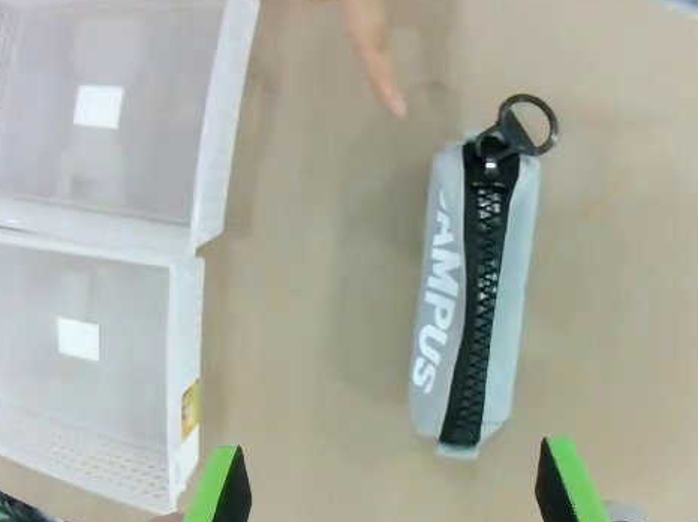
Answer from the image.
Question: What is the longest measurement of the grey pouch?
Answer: Approximately 23.4 cm.

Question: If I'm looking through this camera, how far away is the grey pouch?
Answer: Approximately 31.2 cm.

